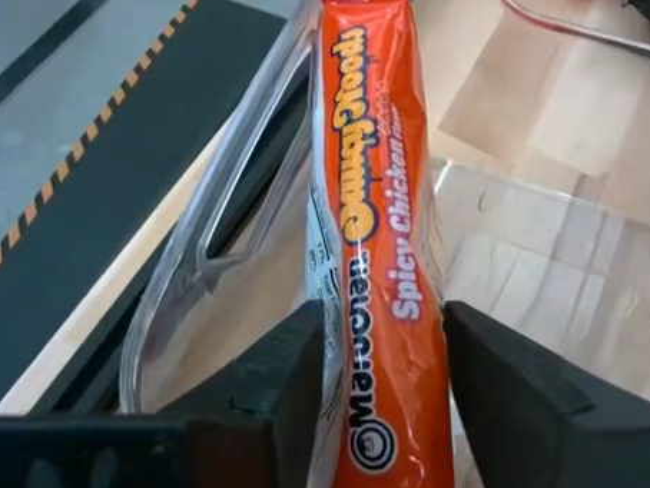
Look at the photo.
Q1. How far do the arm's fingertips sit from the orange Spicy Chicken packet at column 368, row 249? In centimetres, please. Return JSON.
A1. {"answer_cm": 2.3}

